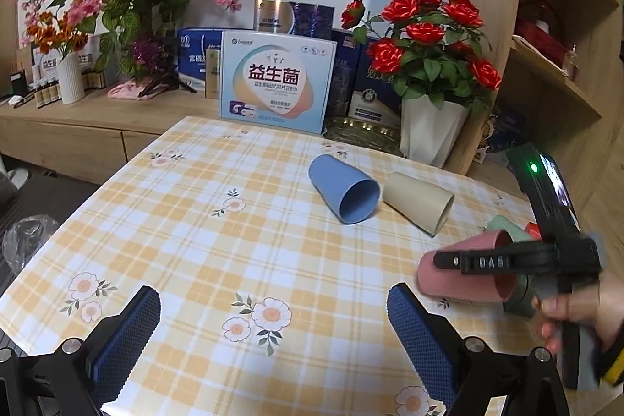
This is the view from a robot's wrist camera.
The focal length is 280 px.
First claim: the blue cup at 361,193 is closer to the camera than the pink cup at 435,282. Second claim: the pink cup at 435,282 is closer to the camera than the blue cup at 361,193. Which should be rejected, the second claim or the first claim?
The first claim.
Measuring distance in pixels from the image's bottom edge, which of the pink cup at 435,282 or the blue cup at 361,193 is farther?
The blue cup.
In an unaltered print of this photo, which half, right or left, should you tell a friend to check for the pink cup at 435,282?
Right.
